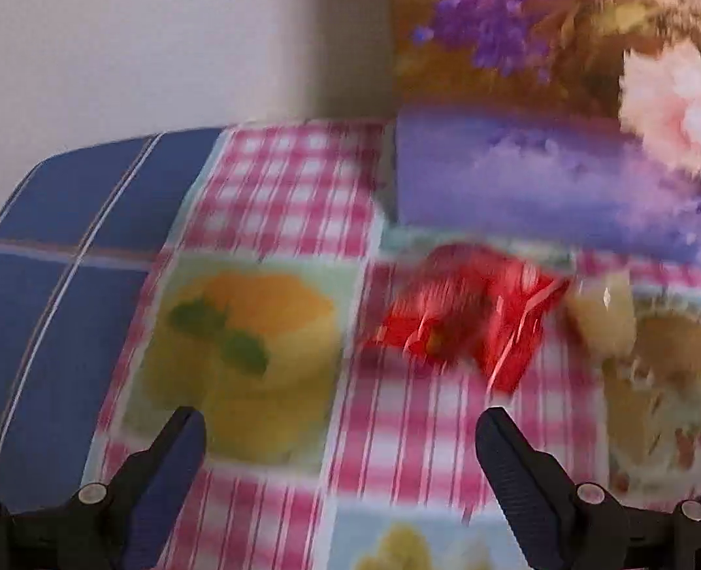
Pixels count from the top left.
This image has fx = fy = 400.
Please report the distance between the lens and the spot at (489, 284). Use metres.
Answer:
0.149 m
Please report the distance between the lens and the spot at (108, 338). Use metres.
Answer:
0.213 m
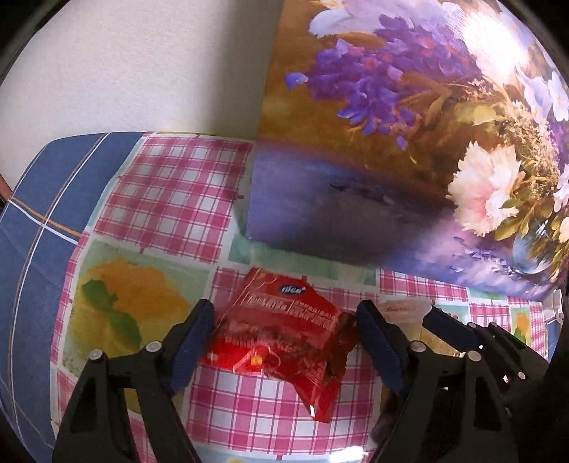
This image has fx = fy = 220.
Please report the distance between the lens and the spot at (370, 326). Use metres.
Answer:
0.095 m
Please report the distance between the lens and the spot at (232, 102). Use metres.
Answer:
0.174 m
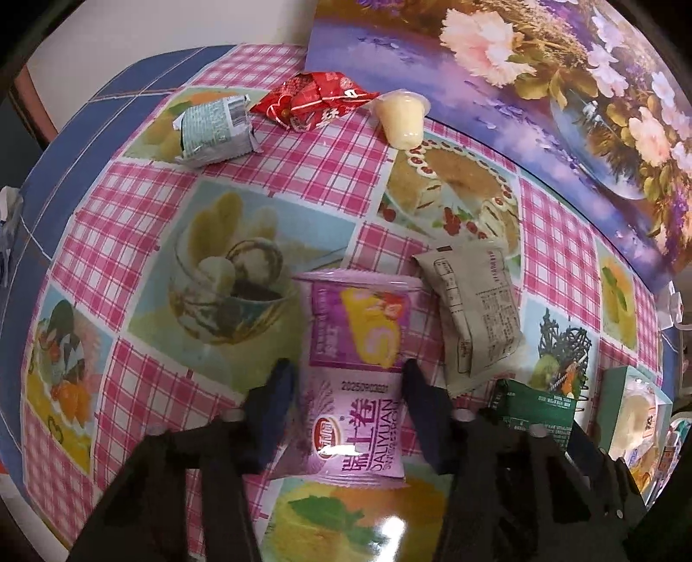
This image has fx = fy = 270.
Please report the distance between the lens and the spot at (492, 280). Use metres.
Answer:
0.139 m
Please report the distance between the lens and the spot at (395, 126). Use metres.
Answer:
0.162 m
